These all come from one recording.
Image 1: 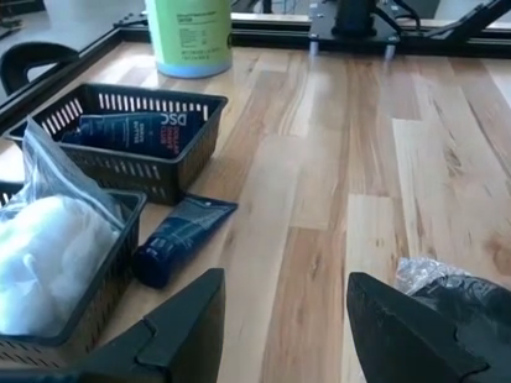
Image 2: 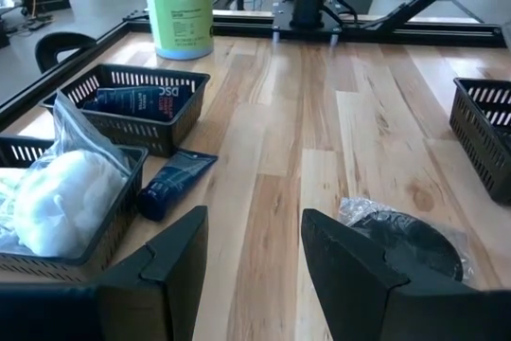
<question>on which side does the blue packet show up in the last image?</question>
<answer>left</answer>
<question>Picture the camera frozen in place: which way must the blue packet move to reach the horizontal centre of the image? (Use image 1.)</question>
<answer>right</answer>
